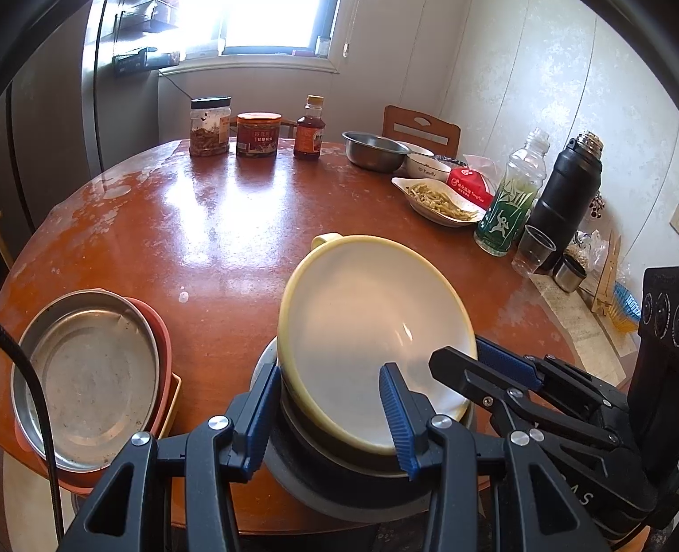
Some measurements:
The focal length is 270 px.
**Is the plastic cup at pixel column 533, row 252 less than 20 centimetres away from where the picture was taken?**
No

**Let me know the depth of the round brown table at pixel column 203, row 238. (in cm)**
Around 30.2 centimetres

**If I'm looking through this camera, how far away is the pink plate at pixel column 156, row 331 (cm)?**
Around 15.9 centimetres

